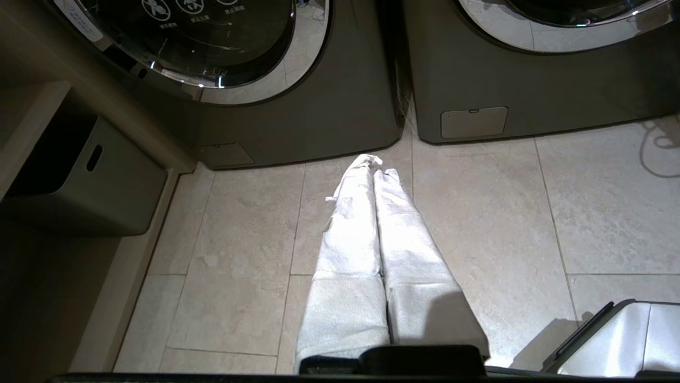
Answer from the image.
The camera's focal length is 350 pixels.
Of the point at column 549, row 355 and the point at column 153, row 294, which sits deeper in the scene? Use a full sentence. Between the point at column 549, row 355 and the point at column 153, row 294, the object deeper in the scene is the point at column 153, row 294.
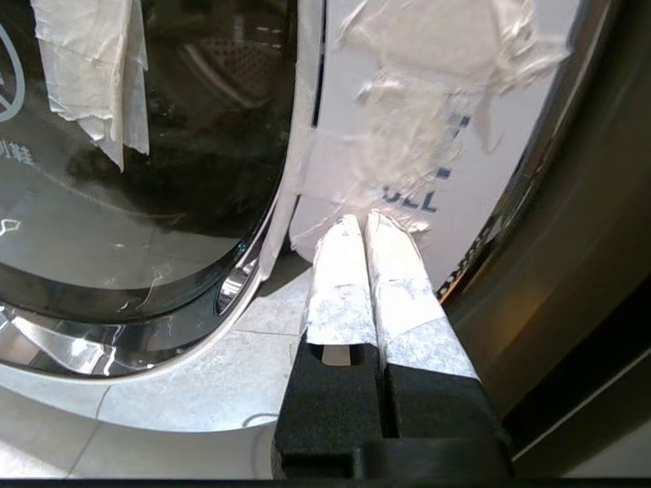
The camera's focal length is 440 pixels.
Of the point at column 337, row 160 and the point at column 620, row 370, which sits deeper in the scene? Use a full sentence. Between the point at column 337, row 160 and the point at column 620, row 370, the object deeper in the scene is the point at column 620, row 370.
